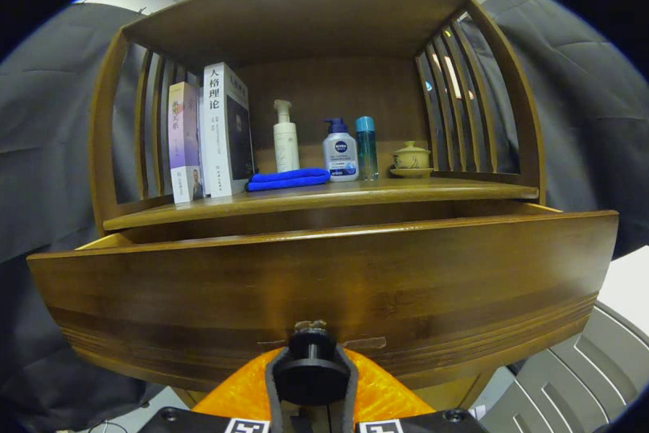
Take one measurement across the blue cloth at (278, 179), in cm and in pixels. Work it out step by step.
Actual size ≈ 13.5 cm
Edge pixels: (248, 183), (329, 174)
Apparent size = √((329 - 248)² + (183 - 174)²) = 81 px
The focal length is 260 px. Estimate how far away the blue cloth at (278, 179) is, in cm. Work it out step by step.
Depth = focal length · actual size / apparent size = 260 · 13.5 / 81 = 43.3 cm
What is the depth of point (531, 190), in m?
0.225
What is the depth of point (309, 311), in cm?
14.3
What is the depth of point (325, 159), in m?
0.463
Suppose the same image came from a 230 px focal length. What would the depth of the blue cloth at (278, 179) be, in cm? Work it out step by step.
Depth = focal length · actual size / apparent size = 230 · 13.5 / 81 = 38.3 cm
